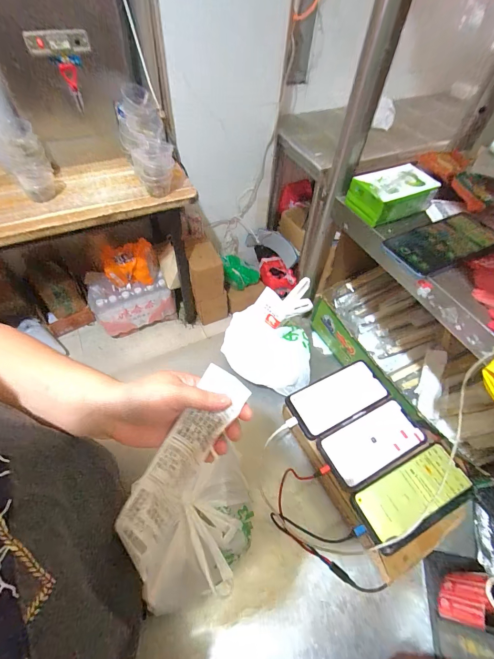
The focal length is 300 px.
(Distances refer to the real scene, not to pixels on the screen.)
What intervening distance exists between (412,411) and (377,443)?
81 millimetres

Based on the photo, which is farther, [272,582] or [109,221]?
[109,221]

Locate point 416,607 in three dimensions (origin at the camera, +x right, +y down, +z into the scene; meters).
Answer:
(0.230, 0.379, 0.415)

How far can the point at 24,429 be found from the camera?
10.07 inches

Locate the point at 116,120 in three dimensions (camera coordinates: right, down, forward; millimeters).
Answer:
(-410, -657, 957)

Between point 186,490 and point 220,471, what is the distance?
52 mm

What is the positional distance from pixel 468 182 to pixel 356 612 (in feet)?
2.029

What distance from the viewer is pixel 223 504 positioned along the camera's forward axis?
0.386 meters

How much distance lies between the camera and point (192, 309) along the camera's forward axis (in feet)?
5.047

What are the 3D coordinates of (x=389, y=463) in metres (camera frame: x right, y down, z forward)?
(0.204, 0.191, 0.434)

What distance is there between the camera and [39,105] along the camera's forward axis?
3.269 ft

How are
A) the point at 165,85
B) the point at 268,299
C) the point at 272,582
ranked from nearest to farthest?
the point at 272,582 → the point at 268,299 → the point at 165,85

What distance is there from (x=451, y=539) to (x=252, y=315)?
0.476 meters

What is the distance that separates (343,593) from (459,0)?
148.1 cm

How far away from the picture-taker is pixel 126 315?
4.572 ft

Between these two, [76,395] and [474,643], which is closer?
[76,395]

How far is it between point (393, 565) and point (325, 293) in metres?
0.443

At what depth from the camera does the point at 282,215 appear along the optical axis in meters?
1.570

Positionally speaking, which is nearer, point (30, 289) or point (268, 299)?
point (268, 299)

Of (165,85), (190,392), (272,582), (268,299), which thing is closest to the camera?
(190,392)

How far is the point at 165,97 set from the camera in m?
1.208

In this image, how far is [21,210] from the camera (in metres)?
0.921

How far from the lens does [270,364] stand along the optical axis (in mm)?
568
